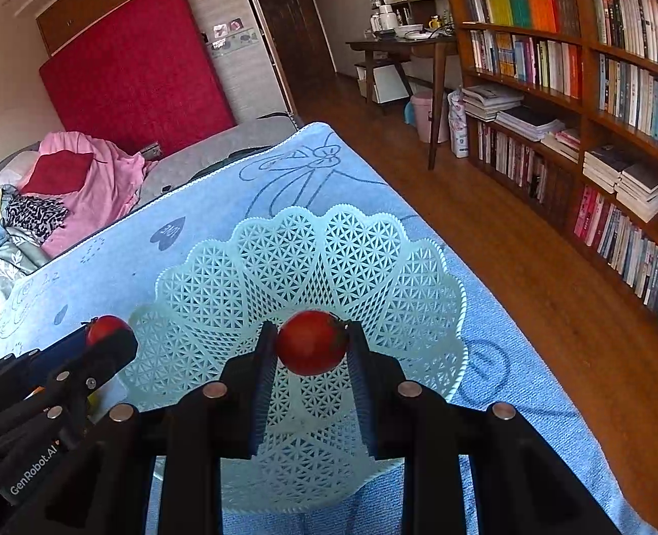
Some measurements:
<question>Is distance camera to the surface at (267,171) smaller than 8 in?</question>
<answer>No</answer>
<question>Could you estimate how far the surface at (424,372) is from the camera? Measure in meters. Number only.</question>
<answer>0.154</answer>
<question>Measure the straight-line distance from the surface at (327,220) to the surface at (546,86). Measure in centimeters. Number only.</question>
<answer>134.1</answer>
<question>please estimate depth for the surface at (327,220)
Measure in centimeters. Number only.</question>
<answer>24.7</answer>
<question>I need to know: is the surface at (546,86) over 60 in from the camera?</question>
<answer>No</answer>
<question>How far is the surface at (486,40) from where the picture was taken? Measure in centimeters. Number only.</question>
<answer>108.0</answer>
